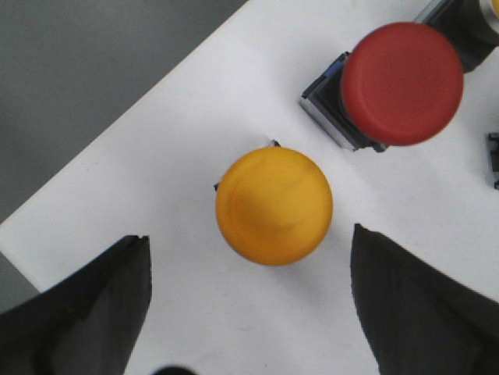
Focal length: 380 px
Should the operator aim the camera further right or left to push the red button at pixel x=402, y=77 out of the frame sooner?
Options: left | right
left
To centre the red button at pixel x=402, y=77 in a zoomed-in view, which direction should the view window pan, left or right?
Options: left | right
right
